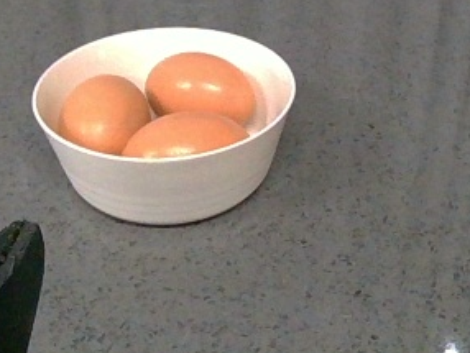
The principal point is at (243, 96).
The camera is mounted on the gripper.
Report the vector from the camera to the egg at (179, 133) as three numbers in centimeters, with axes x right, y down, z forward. -2.7, 1.5, 27.2
